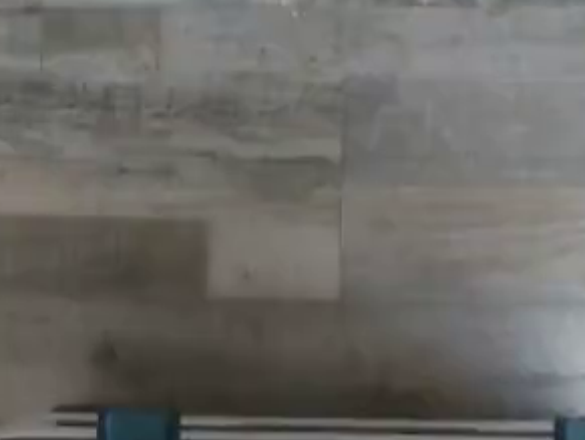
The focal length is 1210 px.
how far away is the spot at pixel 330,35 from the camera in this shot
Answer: About 97.7 cm.
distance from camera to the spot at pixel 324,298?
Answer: About 96.9 cm.
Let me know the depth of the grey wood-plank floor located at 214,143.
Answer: About 97.4 cm.
